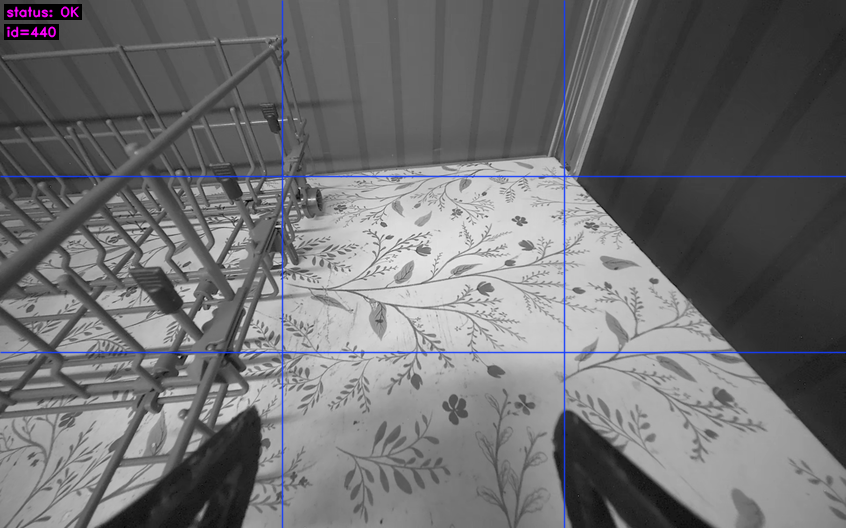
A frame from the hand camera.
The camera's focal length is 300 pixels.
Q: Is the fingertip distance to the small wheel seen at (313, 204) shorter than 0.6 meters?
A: yes
